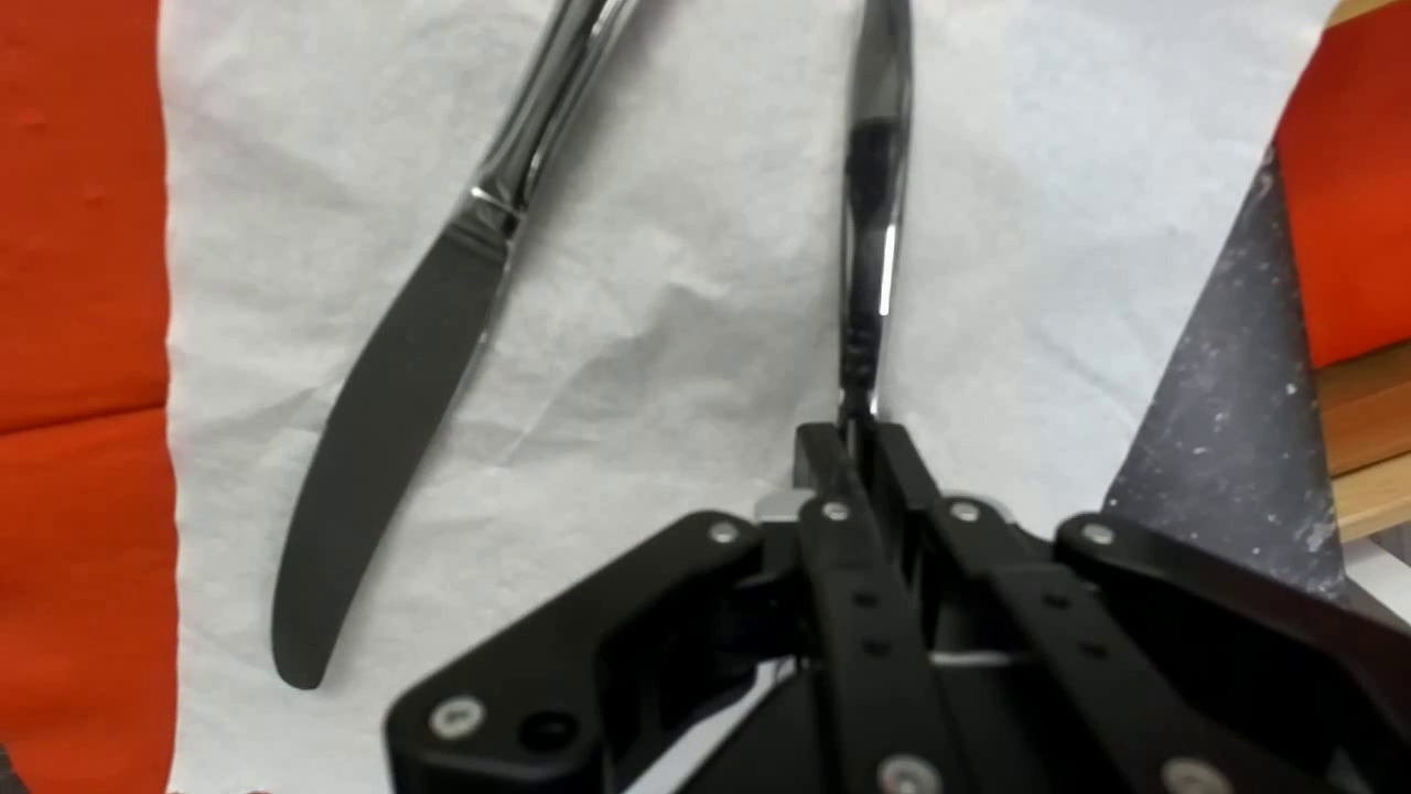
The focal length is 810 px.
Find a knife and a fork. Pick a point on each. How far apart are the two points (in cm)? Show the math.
Knife: pixel (380, 428), depth ≈ 17.2 cm
Fork: pixel (878, 200), depth ≈ 15.1 cm
Gap across the image ≈ 11.1 cm
Depth gap = 17.2 - 15.1 = 2.1 cm
Straight-line distance = √(gap across the image² + depth gap²) = √(11.1² + 2.1²) = 11.3 cm
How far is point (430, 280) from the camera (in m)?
0.161
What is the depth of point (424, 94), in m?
0.150
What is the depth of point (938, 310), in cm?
16.6
